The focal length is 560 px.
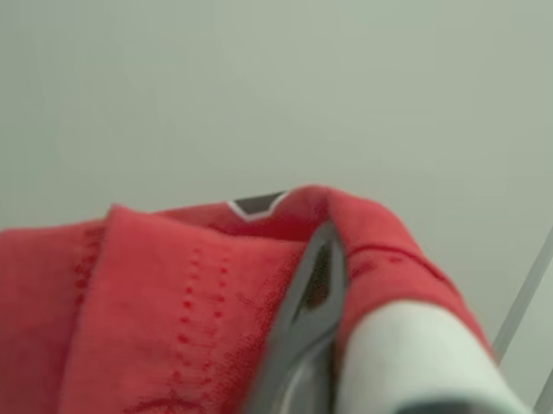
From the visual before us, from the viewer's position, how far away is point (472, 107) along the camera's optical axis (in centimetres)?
84.9

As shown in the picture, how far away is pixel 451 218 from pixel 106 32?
2.039 ft

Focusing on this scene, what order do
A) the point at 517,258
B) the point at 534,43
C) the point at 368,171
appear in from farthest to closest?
1. the point at 517,258
2. the point at 534,43
3. the point at 368,171

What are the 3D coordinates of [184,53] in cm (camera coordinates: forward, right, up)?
(58.9, -9.3, 15.8)

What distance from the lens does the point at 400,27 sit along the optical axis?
717 millimetres

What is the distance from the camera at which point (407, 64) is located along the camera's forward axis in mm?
744

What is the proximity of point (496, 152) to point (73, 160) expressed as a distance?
681 mm

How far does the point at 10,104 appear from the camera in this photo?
525mm

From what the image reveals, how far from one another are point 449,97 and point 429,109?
4.3cm

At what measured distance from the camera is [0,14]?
498mm

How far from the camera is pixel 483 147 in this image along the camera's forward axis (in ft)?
2.964

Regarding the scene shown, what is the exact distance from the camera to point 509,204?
993 millimetres

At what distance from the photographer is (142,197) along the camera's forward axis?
2.021ft

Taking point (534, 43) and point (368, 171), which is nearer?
point (368, 171)

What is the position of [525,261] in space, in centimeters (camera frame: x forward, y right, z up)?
(103.0, 48.7, -10.7)

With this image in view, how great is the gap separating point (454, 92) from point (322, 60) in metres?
0.253

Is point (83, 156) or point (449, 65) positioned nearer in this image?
point (83, 156)
